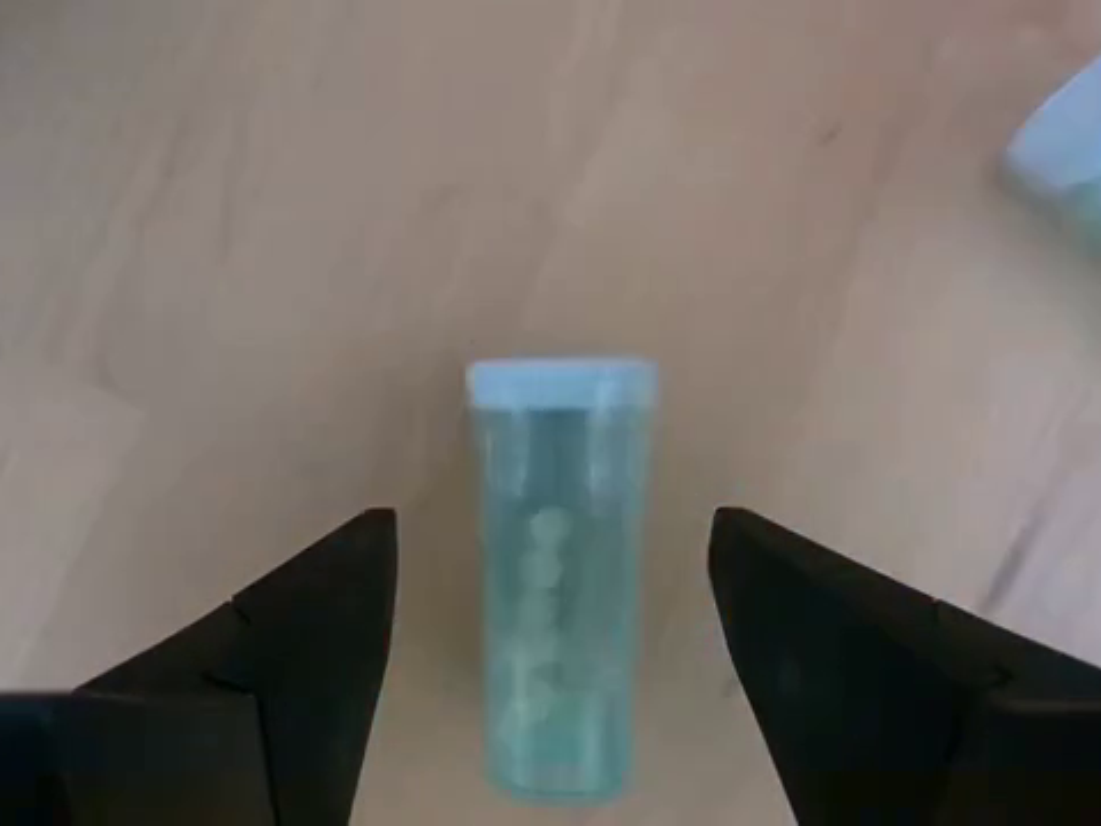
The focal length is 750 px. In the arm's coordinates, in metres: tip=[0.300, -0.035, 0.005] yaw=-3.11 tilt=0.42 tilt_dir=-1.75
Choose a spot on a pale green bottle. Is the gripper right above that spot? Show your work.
Pale green bottle: pixel (556, 574)
Where the gripper would land: (534, 541)
Error right in the image: about 0.004 m
Error up in the image: about -0.005 m
Image right, in the arm's axes = (cos(yaw), sin(yaw)) = (cos(-3.11), sin(-3.11)) = (-1.000, -0.032)
Image up, in the arm's axes = (-sin(yaw), cos(yaw)) = (0.032, -1.000)
Move = error right * image right + error up * image up = 0.004 * (-1.000, -0.032) + (-0.005) * (0.032, -1.000) = (-0.004, 0.005) m
New position = tip + move = (0.300, -0.035) + (-0.004, 0.005) = (0.296, -0.030) m
Length of the move = sqrt((-0.004)^2 + 0.005^2) = 0.006 m
Lined up (within 0.02 m)? 0.006 < 0.02, so yes
